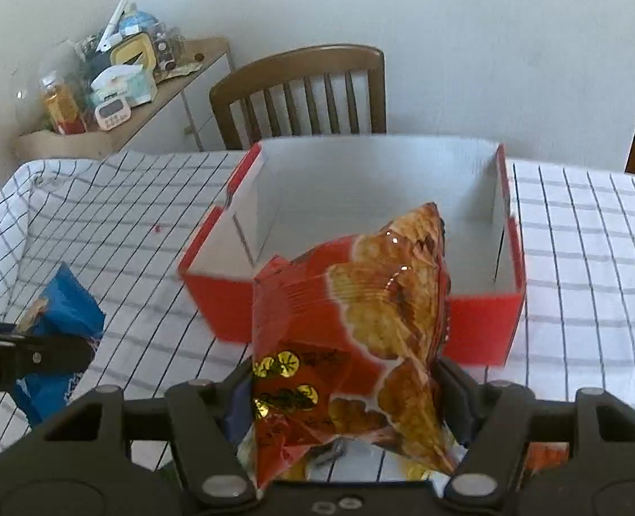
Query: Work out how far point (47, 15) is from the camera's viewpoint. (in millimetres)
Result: 828 mm
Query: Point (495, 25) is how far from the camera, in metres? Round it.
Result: 0.96 m
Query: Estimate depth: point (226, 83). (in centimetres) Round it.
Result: 95 cm
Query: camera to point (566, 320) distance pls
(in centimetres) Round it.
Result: 36 cm
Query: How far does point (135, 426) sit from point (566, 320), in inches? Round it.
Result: 16 in
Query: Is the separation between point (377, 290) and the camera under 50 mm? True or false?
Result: false
